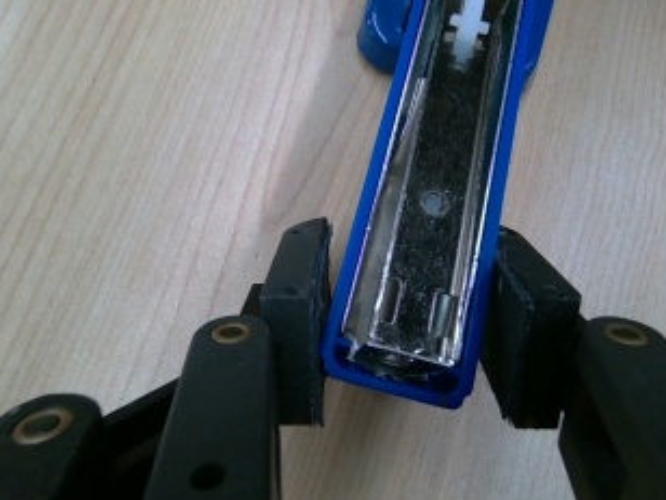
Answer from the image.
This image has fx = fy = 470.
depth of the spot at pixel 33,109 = 13 cm.
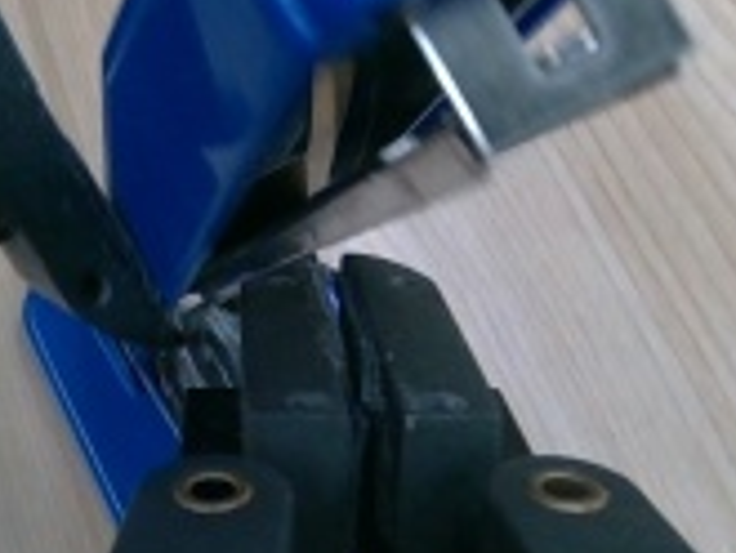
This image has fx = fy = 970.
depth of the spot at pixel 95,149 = 18 cm.
